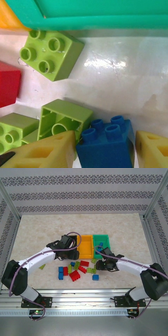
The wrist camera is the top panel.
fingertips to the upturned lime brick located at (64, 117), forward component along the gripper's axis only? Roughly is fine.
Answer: 13 millimeters
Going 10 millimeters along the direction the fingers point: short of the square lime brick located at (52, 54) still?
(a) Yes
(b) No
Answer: (a) Yes
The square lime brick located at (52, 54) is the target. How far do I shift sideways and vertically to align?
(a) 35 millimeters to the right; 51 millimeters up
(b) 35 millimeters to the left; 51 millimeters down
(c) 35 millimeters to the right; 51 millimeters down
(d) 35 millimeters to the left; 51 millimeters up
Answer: (d) 35 millimeters to the left; 51 millimeters up
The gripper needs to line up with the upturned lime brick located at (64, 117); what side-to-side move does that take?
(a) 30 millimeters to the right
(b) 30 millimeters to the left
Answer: (b) 30 millimeters to the left
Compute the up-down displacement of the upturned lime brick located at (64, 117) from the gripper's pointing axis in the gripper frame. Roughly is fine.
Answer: 6 millimeters up
